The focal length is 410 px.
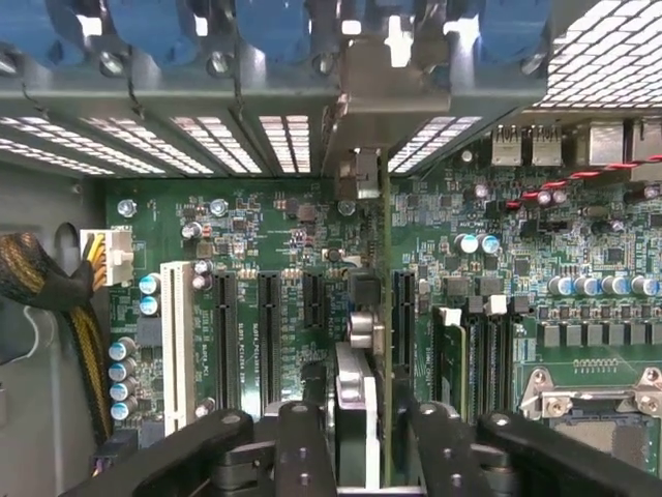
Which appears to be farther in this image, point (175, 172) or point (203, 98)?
point (175, 172)

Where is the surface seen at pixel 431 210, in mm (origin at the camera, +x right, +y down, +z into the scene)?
(48, -20, 191)

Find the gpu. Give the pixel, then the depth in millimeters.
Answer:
[357,415], 120 millimeters

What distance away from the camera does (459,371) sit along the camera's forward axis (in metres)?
0.165

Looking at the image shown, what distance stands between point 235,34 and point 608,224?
0.184 m

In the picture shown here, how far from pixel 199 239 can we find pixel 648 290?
21.0cm

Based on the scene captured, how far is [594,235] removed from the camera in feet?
0.636

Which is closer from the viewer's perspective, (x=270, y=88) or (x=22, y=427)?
(x=270, y=88)

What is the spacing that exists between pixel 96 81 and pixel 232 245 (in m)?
0.114

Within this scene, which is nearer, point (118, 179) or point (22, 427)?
point (22, 427)

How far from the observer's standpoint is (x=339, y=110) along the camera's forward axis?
0.085 meters

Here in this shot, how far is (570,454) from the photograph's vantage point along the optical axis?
85mm

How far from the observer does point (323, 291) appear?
18.7cm

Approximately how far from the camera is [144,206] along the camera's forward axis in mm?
187

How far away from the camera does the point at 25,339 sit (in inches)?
5.63

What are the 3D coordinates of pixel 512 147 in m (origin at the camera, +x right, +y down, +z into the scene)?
(0.079, -0.046, 0.175)

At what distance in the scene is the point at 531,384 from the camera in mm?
195

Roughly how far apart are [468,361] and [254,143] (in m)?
0.139
